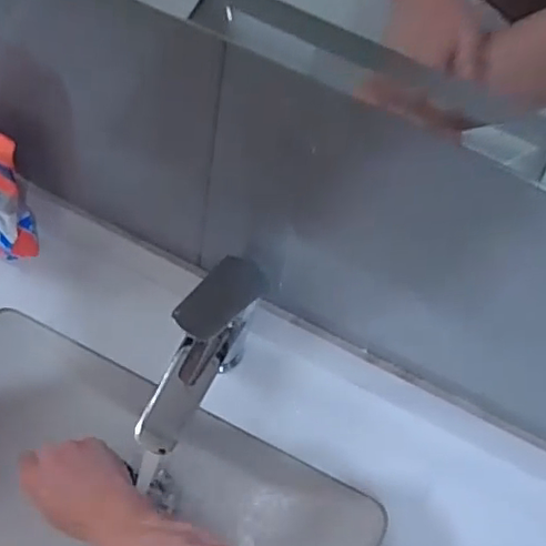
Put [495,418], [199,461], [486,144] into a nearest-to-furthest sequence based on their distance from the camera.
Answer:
[486,144] → [495,418] → [199,461]

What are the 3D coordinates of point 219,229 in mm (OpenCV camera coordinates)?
(-54, -39, 636)

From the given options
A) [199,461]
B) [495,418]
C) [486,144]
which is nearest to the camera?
[486,144]

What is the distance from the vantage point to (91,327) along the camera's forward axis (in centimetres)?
63.8

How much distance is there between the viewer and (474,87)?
59.4 centimetres

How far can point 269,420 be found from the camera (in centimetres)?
62.6

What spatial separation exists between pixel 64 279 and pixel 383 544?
1.326ft

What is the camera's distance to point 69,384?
62.6 cm

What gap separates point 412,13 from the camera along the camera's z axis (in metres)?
0.63

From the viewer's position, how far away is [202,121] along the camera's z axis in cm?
62.1

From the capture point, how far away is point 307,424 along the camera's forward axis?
63.0cm

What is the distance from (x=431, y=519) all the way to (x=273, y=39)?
47.1cm

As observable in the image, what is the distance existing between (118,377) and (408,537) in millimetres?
323

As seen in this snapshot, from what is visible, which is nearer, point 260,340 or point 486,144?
point 486,144

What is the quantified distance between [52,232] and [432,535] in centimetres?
47.2

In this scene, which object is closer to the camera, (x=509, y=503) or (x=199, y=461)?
(x=509, y=503)

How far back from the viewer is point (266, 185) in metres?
0.63

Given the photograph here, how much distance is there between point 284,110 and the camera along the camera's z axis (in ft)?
1.97

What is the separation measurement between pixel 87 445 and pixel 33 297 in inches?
6.54

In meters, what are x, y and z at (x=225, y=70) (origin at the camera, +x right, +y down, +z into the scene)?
(-0.045, -0.174, 0.607)

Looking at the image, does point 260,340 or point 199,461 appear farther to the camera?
point 199,461

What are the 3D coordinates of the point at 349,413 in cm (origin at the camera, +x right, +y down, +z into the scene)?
(7.3, 13.9, 63.3)

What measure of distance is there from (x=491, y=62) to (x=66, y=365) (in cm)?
46.0
